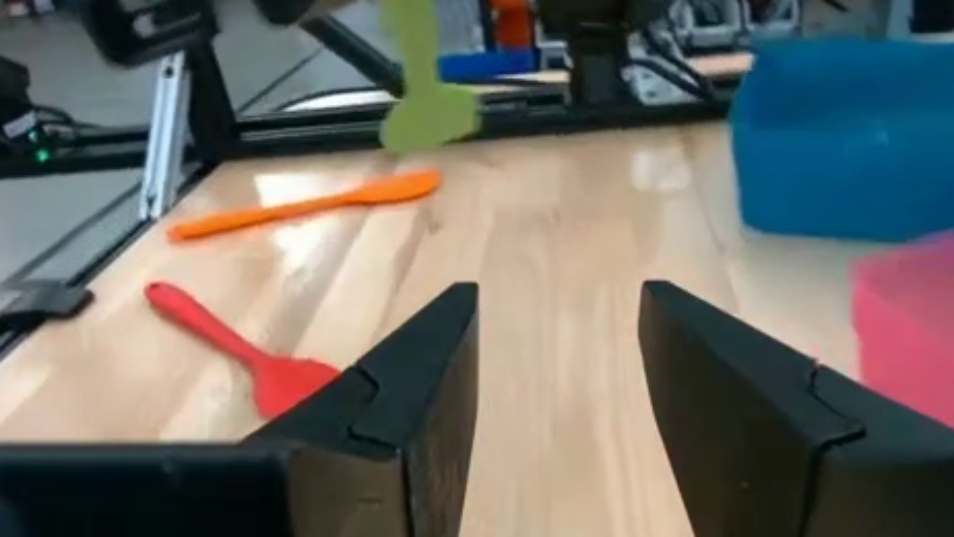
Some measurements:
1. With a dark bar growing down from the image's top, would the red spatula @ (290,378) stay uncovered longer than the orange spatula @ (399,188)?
yes
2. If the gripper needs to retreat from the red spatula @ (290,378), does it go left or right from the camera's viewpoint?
right
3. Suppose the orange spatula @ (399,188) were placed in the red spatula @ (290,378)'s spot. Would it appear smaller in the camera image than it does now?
no
